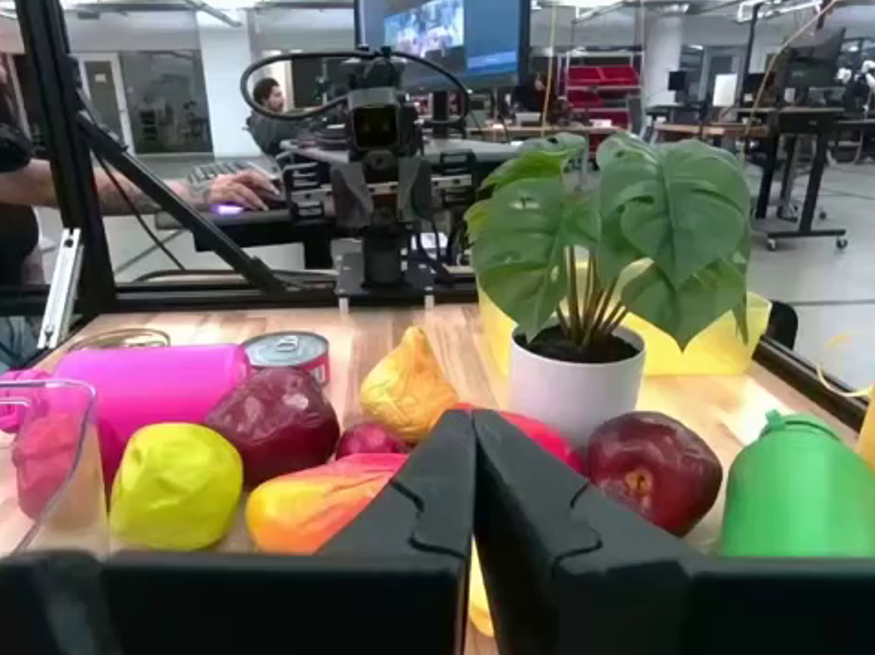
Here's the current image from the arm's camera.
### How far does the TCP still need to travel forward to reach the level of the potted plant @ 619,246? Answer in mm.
209 millimetres.

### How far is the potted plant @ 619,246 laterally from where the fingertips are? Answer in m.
Right: 0.095 metres.

